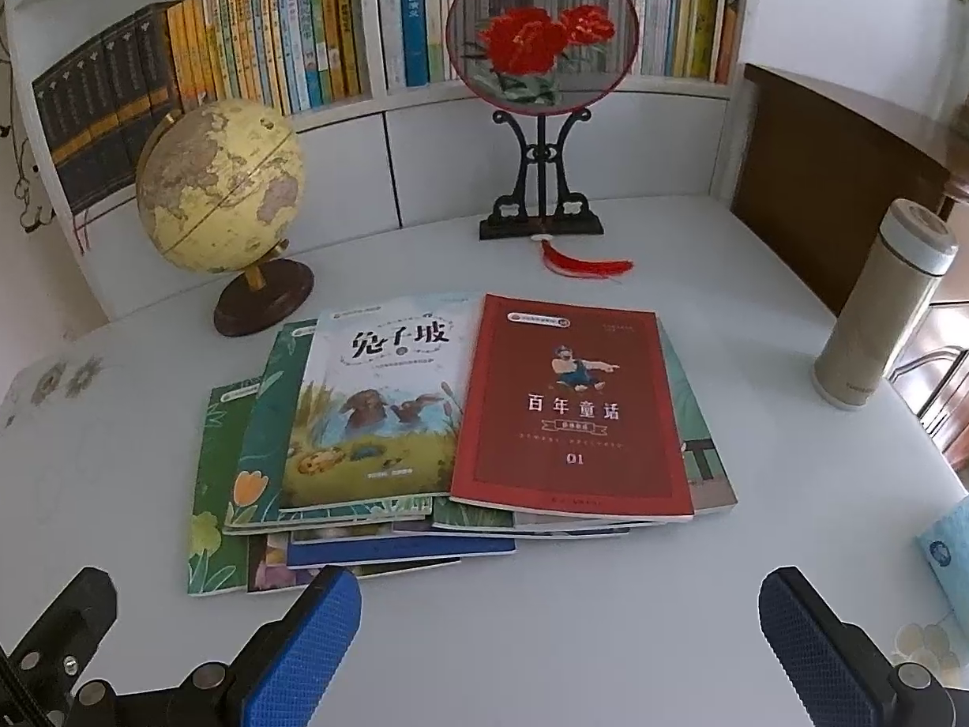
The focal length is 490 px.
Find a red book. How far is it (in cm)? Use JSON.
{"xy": [571, 411], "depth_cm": 37.2}
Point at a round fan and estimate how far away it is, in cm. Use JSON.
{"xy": [543, 32], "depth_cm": 38.4}
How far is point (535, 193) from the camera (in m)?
0.555
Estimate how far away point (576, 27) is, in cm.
38.0
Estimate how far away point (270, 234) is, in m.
0.397
